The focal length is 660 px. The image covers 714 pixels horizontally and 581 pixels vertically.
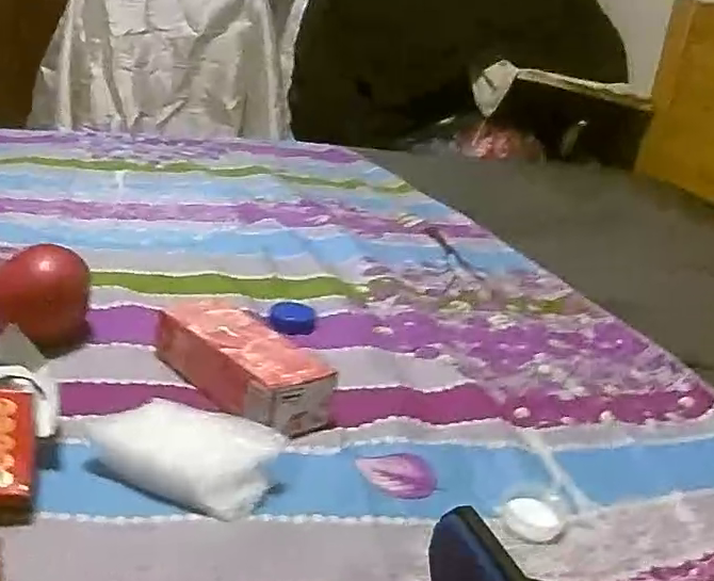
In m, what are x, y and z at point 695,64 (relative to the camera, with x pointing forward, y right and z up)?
(1.520, 0.944, 0.589)

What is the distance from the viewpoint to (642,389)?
528mm

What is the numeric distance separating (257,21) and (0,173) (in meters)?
0.95

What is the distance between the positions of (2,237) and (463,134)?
1306 millimetres

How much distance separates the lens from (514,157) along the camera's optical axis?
5.280 ft

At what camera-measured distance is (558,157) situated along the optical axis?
1.66 m

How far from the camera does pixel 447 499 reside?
1.142 ft

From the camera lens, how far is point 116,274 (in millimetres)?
566

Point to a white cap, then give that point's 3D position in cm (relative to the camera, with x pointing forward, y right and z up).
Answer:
[534, 518], at (34.7, 10.6, -12.3)

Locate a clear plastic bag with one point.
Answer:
(180, 454)

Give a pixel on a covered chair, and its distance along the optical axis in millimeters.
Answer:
[180,38], 1518 millimeters

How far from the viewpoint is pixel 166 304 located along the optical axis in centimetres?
52.8

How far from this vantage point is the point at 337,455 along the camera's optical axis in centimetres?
36.7

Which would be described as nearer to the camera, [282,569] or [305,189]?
[282,569]

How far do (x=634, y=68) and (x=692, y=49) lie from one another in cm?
31.8

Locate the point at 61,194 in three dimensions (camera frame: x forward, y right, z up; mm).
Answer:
(773, -372, 128)

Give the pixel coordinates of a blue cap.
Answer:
[292, 316]

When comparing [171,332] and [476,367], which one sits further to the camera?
[476,367]

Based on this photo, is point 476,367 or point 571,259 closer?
point 476,367

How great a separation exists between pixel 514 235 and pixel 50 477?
0.75 m

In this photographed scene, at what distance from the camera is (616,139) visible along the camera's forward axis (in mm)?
1706
